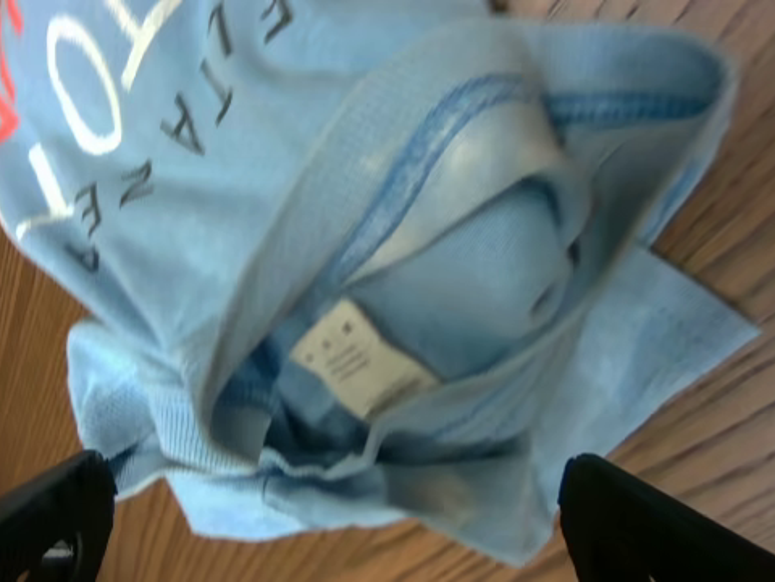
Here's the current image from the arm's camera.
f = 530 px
Could you estimate how far the white tag is from the fingertips of the gripper, in inches? Number only. Answer: 1.5
Could you estimate how far the blue cloth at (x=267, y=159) is from the fingertips of the gripper, in inches? Number only. Answer: 2.9
